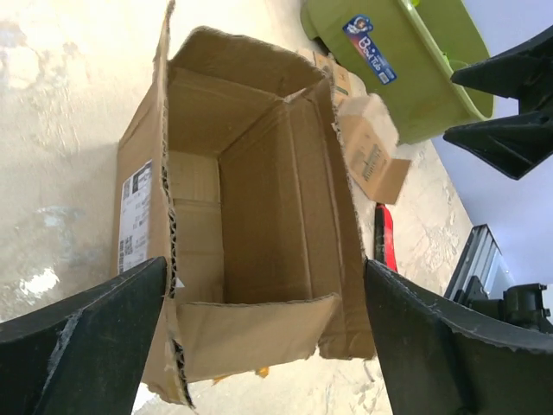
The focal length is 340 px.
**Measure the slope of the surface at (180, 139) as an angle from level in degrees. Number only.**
85

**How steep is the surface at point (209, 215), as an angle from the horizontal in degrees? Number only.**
3

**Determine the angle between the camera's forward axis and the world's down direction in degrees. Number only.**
42

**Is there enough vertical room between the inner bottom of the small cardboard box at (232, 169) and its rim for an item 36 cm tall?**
no

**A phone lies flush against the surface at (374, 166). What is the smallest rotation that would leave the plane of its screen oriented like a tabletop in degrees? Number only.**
26

